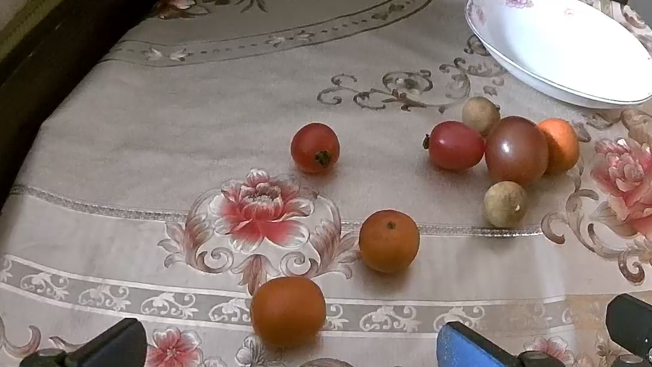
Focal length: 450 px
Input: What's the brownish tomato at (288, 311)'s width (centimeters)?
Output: About 3.2 cm.
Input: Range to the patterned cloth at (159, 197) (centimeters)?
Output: About 25.5 cm.
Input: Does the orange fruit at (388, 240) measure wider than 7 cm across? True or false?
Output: False.
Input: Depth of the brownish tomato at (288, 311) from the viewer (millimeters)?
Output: About 186 mm.
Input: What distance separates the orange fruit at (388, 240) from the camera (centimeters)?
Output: About 21.0 cm.
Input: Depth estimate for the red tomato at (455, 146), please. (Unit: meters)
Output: About 0.249 m.
